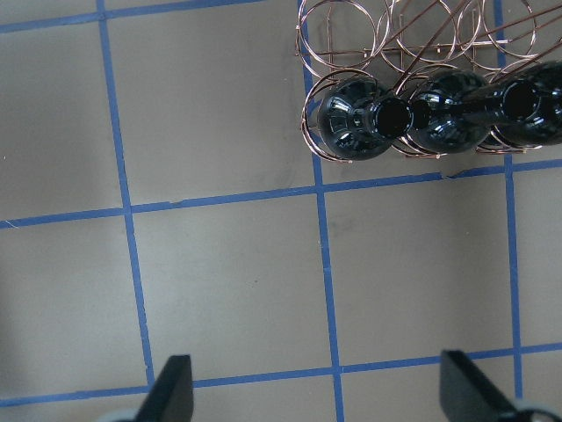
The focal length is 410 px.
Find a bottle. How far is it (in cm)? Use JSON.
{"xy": [455, 105], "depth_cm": 32.0}
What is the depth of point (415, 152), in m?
0.50
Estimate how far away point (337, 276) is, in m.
0.52
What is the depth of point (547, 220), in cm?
51.6
